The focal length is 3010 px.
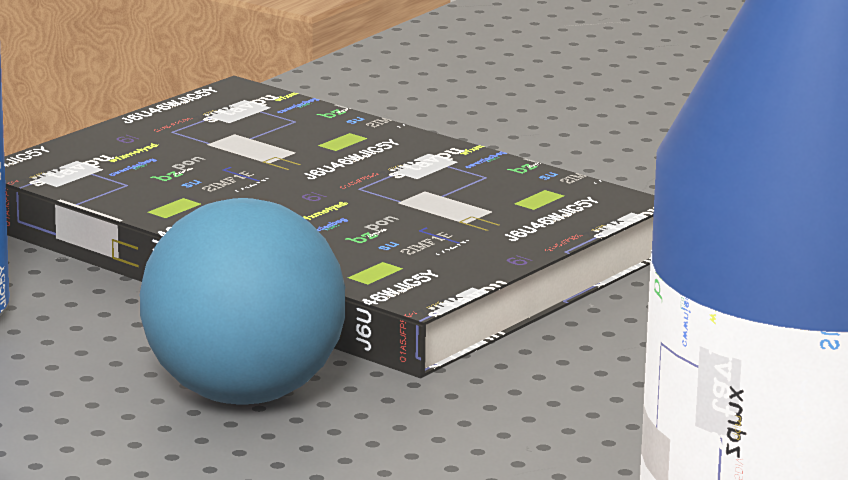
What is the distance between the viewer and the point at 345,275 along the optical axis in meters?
0.878

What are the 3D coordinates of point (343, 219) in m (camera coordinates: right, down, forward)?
(-0.025, -0.006, 0.920)

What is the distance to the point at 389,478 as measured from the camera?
31.20 inches

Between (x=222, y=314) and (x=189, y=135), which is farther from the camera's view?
(x=189, y=135)

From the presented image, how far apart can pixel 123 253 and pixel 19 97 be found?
184.8 cm

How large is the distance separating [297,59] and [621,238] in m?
1.633

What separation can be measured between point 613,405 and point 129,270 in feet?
0.548

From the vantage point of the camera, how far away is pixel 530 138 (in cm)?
104.2

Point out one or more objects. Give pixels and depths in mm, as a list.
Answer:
- ball [242,301]: 801 mm

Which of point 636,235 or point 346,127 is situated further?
point 346,127

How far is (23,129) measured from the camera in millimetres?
2748

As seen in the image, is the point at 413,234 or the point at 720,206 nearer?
the point at 720,206

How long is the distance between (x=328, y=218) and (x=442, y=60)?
0.212 meters

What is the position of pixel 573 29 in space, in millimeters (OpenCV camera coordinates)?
(58, -81, 1159)

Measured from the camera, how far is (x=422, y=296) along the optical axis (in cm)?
86.4

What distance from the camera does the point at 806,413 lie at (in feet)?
1.873

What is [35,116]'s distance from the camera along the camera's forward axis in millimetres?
2734

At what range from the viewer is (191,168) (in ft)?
3.147
